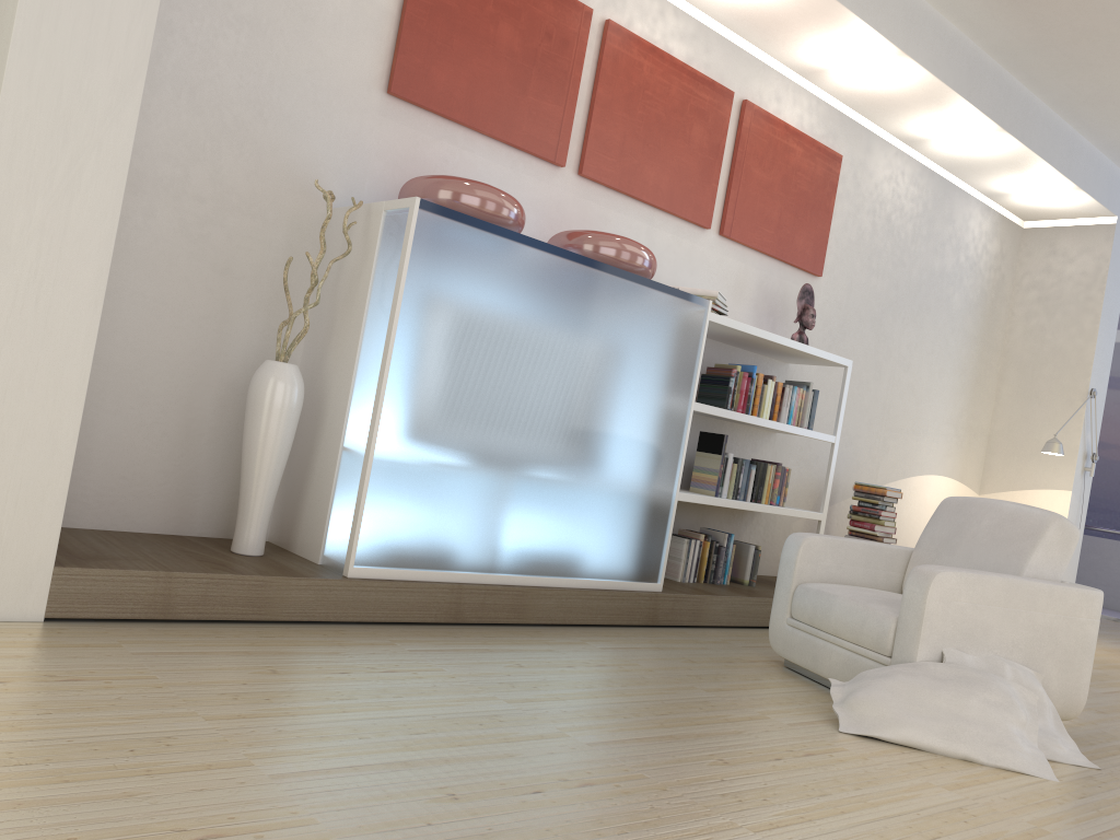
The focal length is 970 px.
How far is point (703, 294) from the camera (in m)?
5.153
